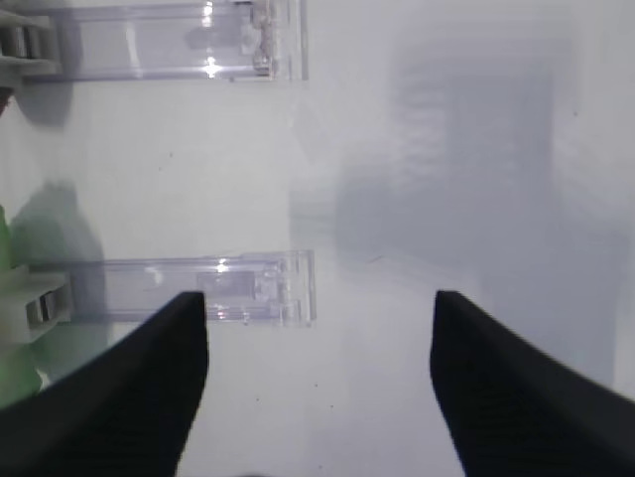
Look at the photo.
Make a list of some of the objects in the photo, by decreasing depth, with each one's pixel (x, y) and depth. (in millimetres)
clear plastic box: [274, 287]; 256 mm
green object: [20, 379]; 236 mm
clear plastic box: [212, 39]; 233 mm

